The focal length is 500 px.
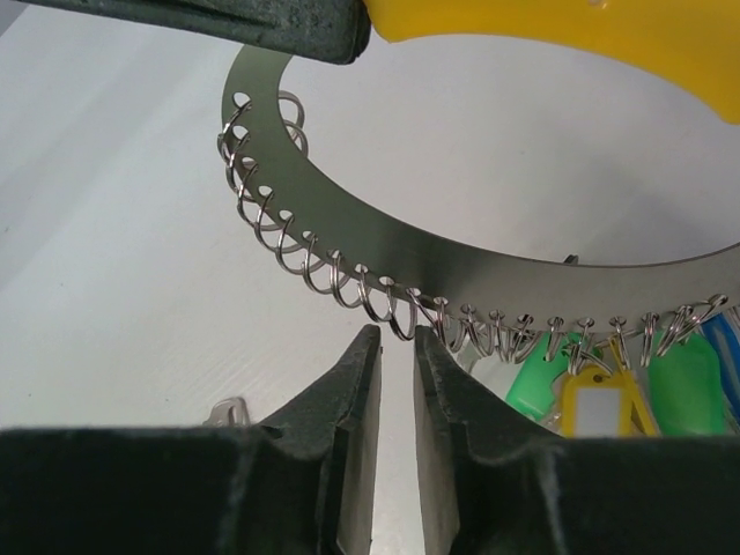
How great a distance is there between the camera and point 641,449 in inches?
1.26

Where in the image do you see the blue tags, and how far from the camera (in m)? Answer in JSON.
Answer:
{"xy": [734, 359], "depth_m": 0.156}

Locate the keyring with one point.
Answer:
(393, 249)

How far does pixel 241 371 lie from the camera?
0.26 metres

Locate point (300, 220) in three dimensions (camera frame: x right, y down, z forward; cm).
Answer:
(-1.6, -1.3, 11.9)

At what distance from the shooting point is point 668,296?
0.11 m

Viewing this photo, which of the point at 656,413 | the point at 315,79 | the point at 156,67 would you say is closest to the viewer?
the point at 656,413

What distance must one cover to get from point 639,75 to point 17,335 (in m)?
0.41

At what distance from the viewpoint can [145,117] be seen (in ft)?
1.19

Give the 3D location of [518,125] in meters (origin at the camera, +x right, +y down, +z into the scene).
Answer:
(0.071, -0.072, 0.232)

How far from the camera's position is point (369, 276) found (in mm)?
121

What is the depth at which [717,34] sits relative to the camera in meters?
0.08

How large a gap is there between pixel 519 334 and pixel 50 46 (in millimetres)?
511

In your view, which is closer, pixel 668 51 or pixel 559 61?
pixel 668 51

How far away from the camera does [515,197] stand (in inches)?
8.75

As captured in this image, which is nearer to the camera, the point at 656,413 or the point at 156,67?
the point at 656,413

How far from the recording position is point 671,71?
0.08 m

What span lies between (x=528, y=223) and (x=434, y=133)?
72 mm

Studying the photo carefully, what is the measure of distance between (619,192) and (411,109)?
0.379ft
